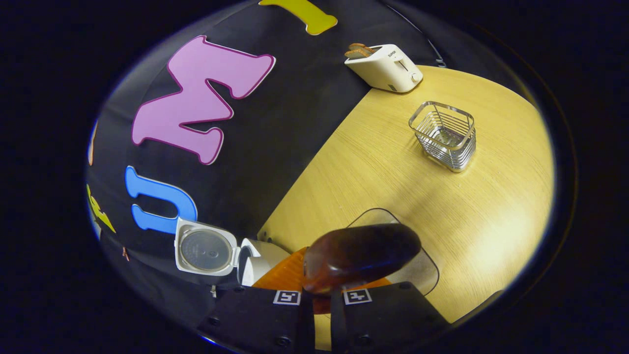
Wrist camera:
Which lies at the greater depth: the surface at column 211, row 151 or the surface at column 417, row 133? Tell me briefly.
The farther one is the surface at column 211, row 151.
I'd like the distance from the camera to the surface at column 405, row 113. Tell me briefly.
Roughly 345 millimetres from the viewpoint.
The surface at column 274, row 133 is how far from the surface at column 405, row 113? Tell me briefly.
I get 378 millimetres.
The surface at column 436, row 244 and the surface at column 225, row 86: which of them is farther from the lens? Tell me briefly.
My answer is the surface at column 225, row 86.
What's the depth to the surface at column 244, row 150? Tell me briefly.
Looks like 417 millimetres.
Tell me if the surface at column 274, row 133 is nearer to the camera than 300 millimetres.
no
